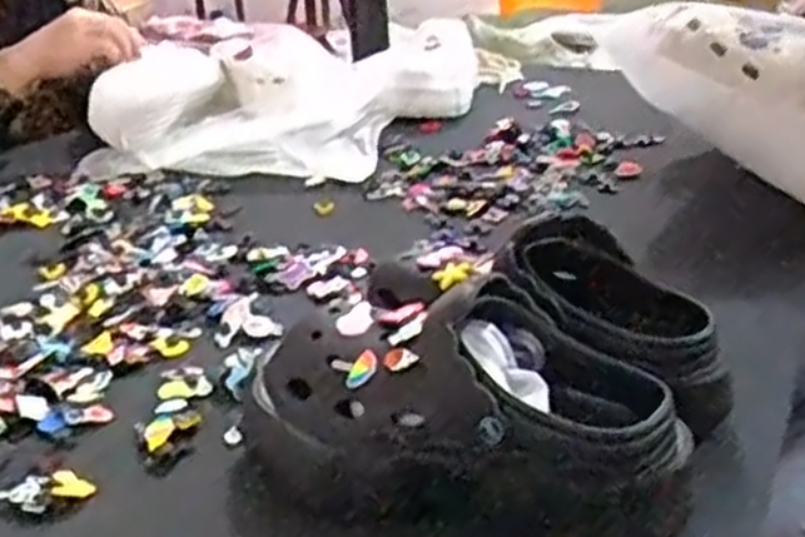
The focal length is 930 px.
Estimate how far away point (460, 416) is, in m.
0.482
